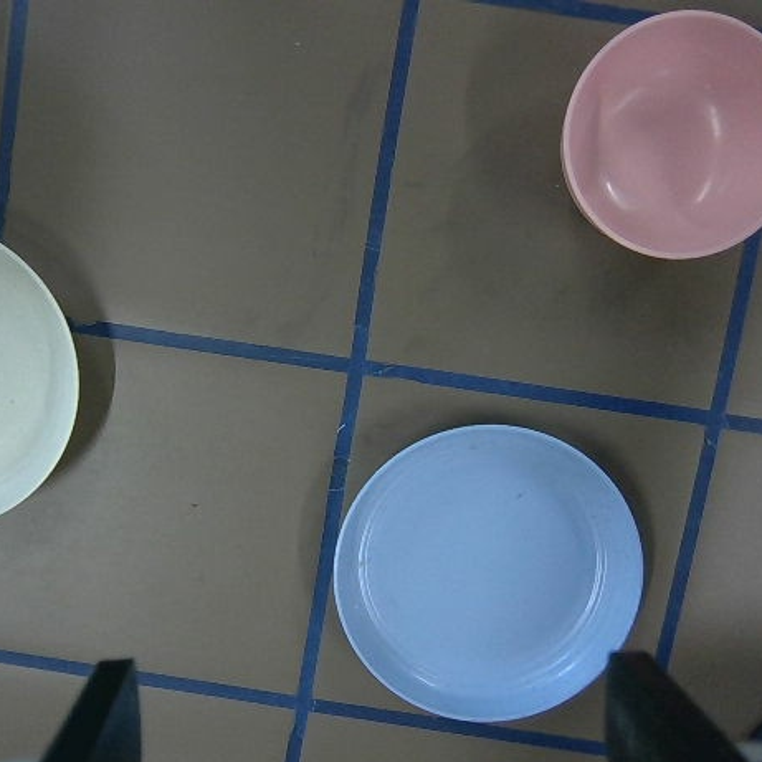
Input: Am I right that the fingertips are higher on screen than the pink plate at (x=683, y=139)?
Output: No.
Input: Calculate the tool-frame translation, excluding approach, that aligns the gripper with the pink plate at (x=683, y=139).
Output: The gripper should go 214 millimeters right and 179 millimeters up.
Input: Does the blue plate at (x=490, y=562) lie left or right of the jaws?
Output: Confirmed: right.
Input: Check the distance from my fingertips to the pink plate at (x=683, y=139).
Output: 432 millimeters away.
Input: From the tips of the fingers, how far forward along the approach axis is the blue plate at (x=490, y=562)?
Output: 347 millimeters or so.
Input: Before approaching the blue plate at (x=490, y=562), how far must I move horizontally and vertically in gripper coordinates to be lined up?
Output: Aligning the claw with the blue plate at (x=490, y=562) in the tool frame takes 107 millimeters right and 92 millimeters down.
